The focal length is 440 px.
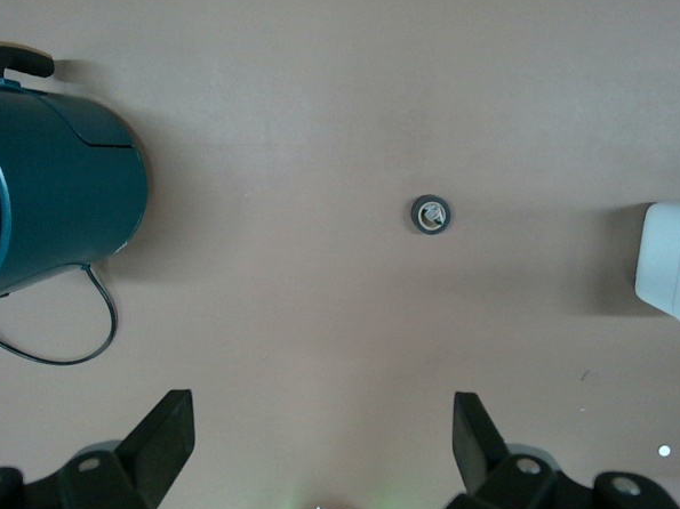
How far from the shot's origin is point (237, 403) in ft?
2.280

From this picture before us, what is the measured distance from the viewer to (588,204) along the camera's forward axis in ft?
1.989

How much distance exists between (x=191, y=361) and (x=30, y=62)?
1.471ft

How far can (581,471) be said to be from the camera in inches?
27.28

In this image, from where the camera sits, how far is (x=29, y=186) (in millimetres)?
408

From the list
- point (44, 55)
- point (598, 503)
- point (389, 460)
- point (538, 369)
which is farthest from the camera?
point (389, 460)

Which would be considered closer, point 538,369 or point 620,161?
point 620,161

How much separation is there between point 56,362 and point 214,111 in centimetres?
46.0

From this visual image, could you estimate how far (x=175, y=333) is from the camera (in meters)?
0.676

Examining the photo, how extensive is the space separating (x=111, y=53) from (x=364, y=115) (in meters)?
0.350

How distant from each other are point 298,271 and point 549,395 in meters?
0.427

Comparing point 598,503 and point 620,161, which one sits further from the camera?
point 620,161

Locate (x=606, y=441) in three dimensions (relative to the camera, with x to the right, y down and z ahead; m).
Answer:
(0.418, 0.293, 0.679)

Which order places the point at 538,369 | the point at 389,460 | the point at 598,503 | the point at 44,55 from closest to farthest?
the point at 598,503 < the point at 44,55 < the point at 538,369 < the point at 389,460

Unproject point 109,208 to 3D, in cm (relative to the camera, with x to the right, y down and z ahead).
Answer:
(-27.8, -5.6, 53.7)

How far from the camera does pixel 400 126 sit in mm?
598

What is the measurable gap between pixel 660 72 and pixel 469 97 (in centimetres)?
25.1

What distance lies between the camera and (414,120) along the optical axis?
0.596 metres

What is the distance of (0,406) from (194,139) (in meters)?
0.537

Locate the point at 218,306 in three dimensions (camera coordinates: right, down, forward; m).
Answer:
(-0.180, 0.077, 0.663)

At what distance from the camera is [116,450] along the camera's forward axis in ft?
0.386

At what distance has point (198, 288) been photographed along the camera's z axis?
2.161 feet

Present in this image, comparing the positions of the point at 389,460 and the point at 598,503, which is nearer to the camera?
the point at 598,503
